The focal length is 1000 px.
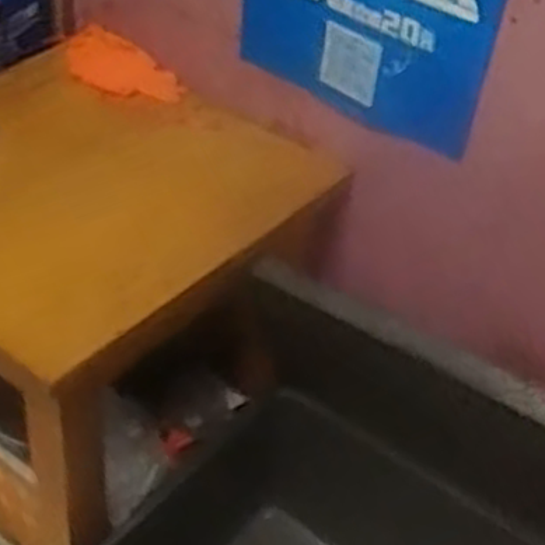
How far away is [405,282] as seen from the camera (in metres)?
1.50

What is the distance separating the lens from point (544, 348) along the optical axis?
138.6 centimetres

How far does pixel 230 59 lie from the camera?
1.59 meters

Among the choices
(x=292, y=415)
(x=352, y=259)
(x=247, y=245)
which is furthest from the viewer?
(x=292, y=415)

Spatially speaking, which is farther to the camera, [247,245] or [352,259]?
[352,259]

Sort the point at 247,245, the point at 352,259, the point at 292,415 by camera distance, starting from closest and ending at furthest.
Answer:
the point at 247,245 → the point at 352,259 → the point at 292,415

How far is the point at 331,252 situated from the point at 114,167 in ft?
1.18

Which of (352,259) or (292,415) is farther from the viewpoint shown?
(292,415)

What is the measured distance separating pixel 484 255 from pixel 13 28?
32.96 inches

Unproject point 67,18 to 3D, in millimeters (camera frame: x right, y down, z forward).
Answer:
(-340, -420, 1674)

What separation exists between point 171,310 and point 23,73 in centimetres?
60.2

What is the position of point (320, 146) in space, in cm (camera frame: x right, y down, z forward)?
(7.0, -18.7, 151.6)

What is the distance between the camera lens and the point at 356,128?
148.3 centimetres

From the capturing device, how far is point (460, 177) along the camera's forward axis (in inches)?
56.18

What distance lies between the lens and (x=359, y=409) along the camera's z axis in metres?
1.66

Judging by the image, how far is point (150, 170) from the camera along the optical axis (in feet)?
5.03

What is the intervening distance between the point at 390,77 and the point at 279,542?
0.84 meters

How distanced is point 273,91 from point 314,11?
0.501 feet

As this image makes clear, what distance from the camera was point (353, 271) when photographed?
1.52 metres

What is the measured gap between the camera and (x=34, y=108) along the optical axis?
1.59m

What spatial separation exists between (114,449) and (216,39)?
0.66 meters

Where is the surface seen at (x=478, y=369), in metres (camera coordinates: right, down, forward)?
(0.248, 0.117, 1.215)

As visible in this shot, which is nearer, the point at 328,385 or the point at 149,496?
the point at 149,496
